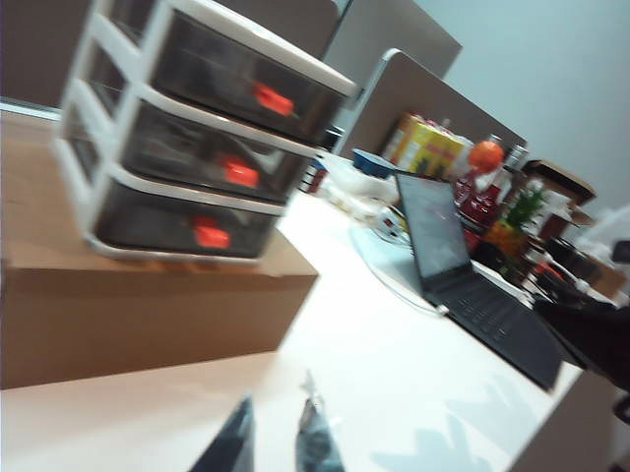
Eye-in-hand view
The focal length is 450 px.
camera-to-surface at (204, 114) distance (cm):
27
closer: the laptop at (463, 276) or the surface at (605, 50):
laptop at (463, 276)
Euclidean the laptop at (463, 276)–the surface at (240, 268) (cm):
66
